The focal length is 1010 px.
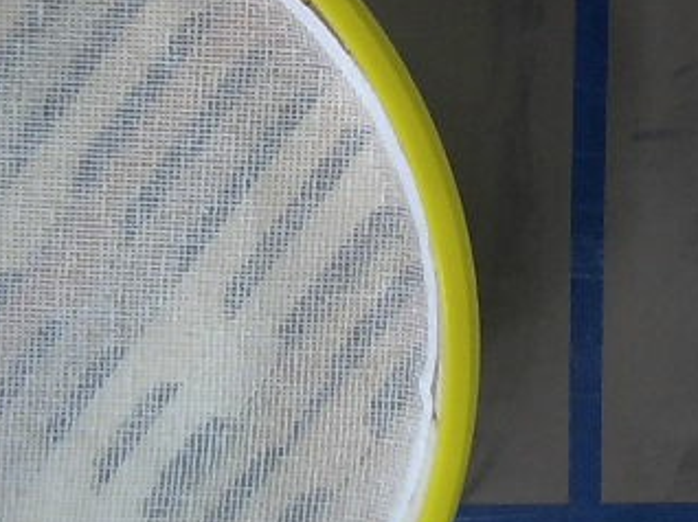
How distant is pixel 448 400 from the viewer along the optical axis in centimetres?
19.8

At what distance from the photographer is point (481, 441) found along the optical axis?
31.6cm

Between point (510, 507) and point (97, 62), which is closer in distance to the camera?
point (97, 62)

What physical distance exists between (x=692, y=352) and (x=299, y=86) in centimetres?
16.5

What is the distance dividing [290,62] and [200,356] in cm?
6.7

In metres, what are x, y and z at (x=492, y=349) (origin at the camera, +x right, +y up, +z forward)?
(0.044, -0.027, 0.311)

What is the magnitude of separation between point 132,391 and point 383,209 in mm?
68

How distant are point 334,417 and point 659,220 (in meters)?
0.133

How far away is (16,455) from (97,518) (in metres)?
0.023

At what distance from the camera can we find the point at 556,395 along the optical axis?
0.313 metres

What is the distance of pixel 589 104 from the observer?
29.8 cm

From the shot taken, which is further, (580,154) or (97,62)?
(580,154)

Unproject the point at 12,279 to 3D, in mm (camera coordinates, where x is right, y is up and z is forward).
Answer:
(-73, -4, 222)

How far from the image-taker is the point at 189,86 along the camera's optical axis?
0.700 ft

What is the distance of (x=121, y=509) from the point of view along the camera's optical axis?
0.230 metres

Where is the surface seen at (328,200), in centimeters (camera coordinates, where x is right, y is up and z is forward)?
(-0.4, 1.3, 21.6)

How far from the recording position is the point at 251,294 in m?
0.221

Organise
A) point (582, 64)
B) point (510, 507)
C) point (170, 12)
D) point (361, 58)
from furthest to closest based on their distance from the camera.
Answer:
1. point (510, 507)
2. point (582, 64)
3. point (170, 12)
4. point (361, 58)

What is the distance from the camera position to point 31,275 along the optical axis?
0.222 m

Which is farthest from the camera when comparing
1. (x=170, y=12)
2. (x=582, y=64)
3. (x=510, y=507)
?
(x=510, y=507)

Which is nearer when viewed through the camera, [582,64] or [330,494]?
[330,494]

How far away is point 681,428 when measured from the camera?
314 millimetres

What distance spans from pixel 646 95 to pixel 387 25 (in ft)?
0.262
